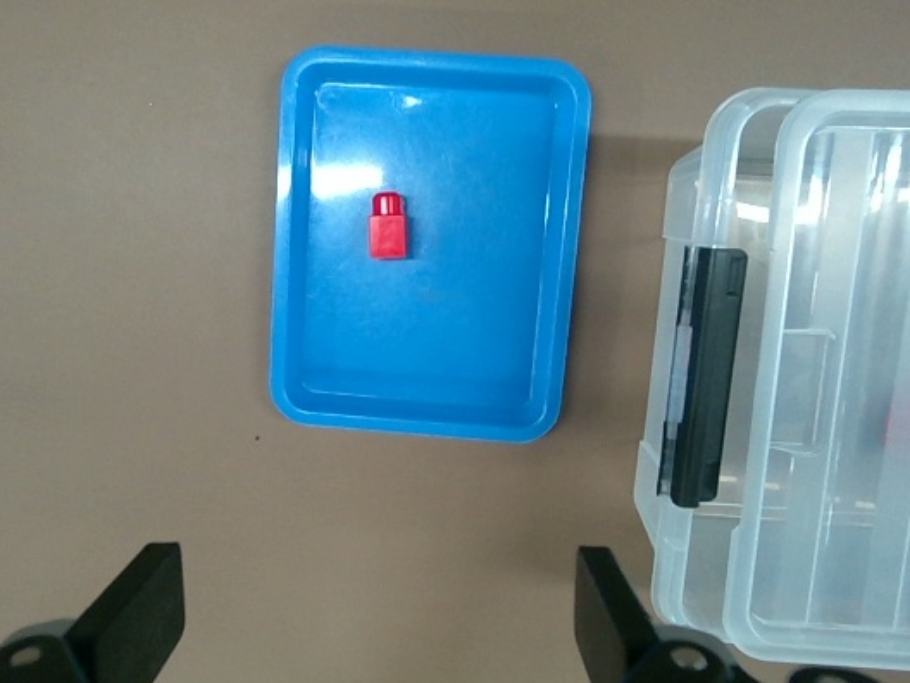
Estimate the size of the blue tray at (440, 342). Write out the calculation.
True size ≈ 33.1 cm
Edge pixels: (414, 431), (439, 54)
Apparent size = √((439 − 414)² + (431 − 54)²) = 378 px
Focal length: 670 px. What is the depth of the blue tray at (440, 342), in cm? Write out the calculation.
Distance = focal length × true size / apparent size = 670 × 33.1 / 378 = 58.7 cm
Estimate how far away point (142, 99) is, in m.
0.602
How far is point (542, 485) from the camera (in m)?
0.643
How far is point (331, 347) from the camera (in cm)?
63.2
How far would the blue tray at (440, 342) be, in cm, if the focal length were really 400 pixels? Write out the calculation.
Distance = focal length × true size / apparent size = 400 × 33.1 / 378 = 35.0 cm
